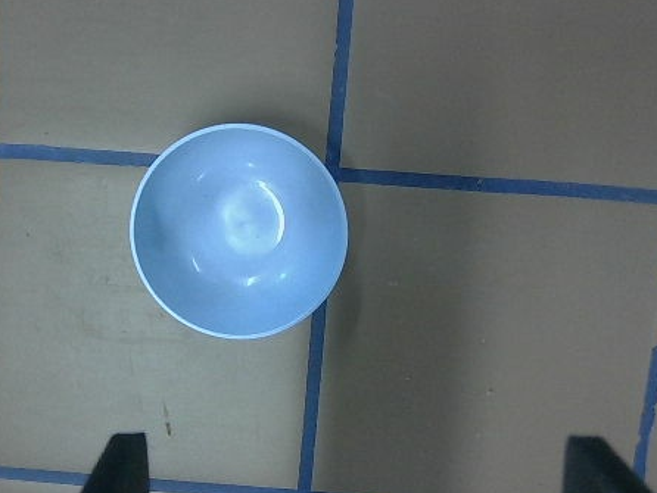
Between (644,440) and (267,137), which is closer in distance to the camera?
(267,137)

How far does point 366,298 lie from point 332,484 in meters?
0.144

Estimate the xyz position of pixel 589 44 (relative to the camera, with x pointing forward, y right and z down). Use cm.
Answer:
(46.6, 17.3, -13.5)

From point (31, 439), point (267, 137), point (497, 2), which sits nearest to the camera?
point (267, 137)

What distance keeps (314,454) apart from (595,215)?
0.860 ft

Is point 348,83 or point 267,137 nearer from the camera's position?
point 267,137

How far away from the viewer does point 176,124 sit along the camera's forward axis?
0.465 meters

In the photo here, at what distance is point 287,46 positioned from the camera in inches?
18.05

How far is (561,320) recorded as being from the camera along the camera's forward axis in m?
0.498

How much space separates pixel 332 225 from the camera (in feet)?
1.437

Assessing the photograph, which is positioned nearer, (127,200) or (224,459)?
(127,200)

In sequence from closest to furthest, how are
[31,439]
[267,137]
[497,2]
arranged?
[267,137] < [497,2] < [31,439]

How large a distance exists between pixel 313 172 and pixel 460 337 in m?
0.166

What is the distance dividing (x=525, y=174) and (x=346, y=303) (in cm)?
15.2

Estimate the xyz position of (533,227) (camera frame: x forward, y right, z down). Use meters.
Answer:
(0.486, 0.142, -0.013)

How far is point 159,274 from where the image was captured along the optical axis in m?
0.438

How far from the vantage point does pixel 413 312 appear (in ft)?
1.619

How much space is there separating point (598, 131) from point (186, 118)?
0.922ft

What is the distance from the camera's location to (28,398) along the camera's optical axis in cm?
49.3

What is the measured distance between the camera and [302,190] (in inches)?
17.73

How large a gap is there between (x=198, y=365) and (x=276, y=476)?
102 millimetres

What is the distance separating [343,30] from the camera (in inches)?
18.02

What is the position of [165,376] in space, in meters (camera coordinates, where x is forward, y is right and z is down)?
(0.495, -0.119, 0.095)
